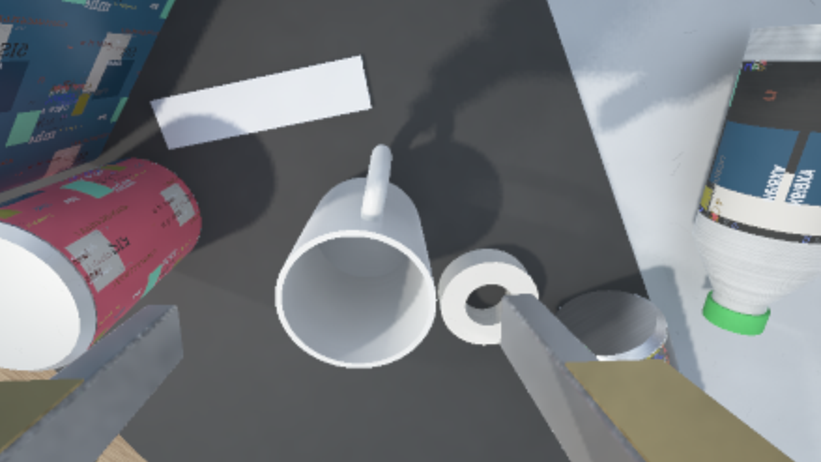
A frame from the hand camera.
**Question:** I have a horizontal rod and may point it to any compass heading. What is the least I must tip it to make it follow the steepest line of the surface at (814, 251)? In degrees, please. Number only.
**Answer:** 4

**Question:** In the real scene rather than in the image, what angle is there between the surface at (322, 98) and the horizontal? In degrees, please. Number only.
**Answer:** 0

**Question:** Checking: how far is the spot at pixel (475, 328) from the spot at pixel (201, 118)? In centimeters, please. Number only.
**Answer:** 22

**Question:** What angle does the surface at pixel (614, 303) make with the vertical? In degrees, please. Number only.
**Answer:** 0

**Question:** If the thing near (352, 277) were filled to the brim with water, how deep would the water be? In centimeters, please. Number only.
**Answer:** 8

